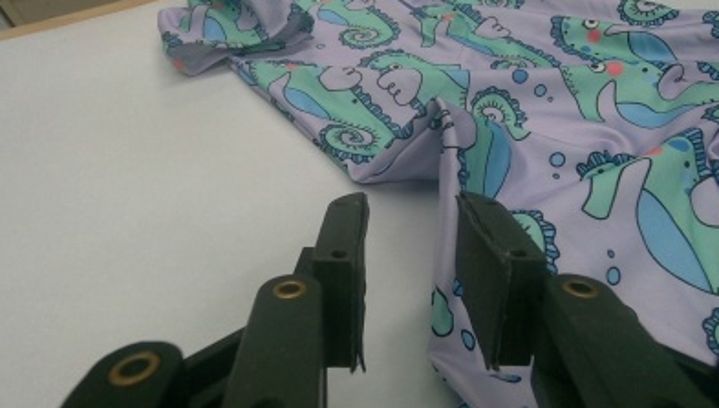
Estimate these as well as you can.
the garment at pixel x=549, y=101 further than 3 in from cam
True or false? true
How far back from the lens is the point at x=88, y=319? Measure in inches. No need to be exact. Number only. 6
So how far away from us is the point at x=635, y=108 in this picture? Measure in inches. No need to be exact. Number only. 8
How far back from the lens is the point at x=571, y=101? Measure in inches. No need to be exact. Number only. 8
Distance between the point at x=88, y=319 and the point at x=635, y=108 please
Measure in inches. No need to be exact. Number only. 10
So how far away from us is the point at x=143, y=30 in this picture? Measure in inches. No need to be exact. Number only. 13
